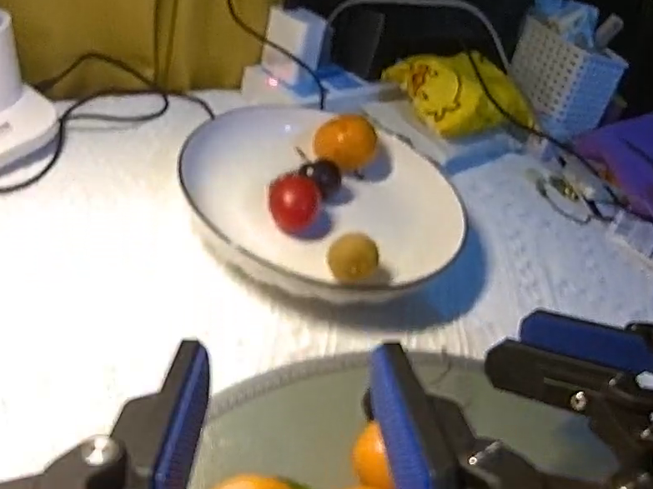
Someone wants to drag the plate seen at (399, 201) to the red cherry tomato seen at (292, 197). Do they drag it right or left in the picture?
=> left
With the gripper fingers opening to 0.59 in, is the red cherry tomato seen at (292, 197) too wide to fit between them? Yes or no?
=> yes
